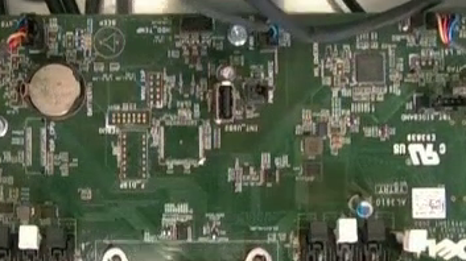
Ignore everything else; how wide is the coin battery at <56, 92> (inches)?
0.8 inches
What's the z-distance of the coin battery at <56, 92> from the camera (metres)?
0.200 metres
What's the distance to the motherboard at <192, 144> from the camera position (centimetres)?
20.4 centimetres
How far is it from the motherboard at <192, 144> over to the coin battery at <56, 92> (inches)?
2.2 inches
